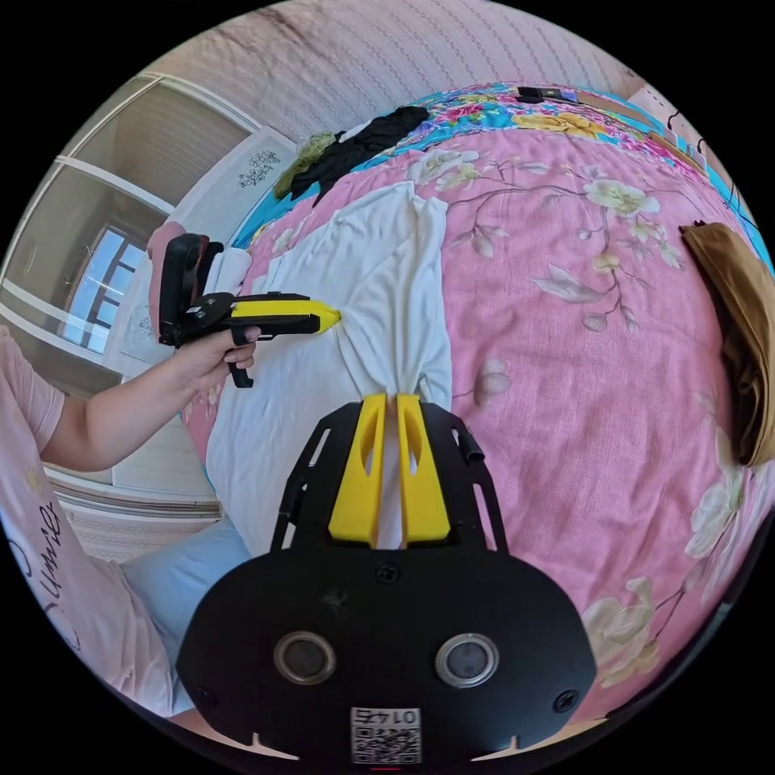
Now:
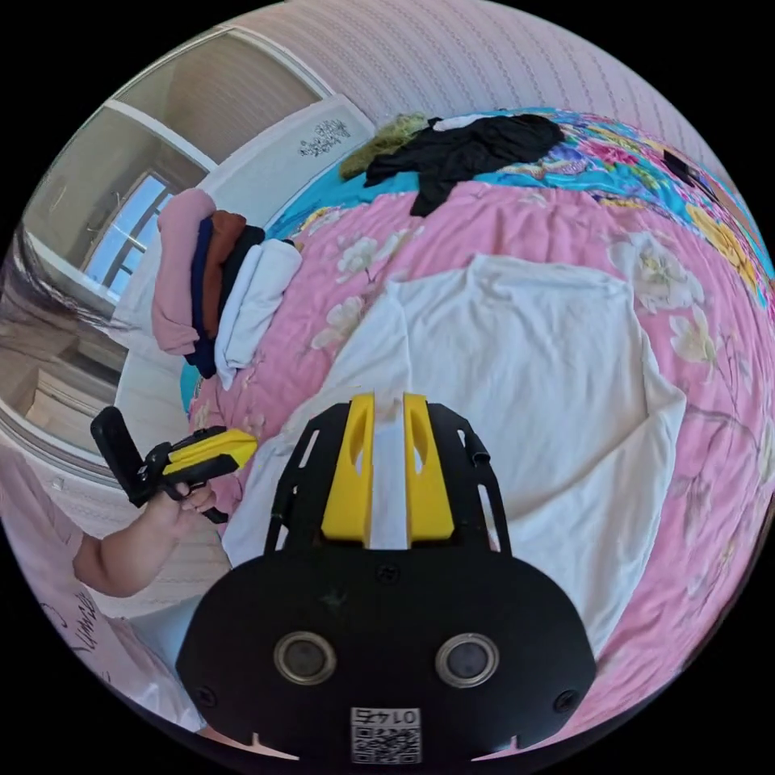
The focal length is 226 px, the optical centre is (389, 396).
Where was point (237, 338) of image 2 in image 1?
hidden
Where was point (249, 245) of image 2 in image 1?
[213, 254]
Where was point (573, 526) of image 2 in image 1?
[377, 286]
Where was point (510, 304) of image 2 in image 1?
[345, 222]
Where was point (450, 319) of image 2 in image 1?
[322, 245]
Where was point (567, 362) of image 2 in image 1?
[369, 230]
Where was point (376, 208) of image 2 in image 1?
[295, 211]
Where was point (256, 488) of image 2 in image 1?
[227, 391]
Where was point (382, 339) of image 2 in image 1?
[293, 272]
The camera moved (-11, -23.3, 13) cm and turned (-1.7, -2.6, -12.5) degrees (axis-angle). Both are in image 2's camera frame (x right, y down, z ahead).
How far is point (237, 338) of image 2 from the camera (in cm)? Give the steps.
Same point in image 1: hidden, so can't triangulate
Estimated depth ≈ 41.8 cm
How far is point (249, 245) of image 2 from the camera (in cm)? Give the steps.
Same point in image 1: (213, 254)
Lens distortion: too large to triangulate
Estimated depth ≈ 36.8 cm
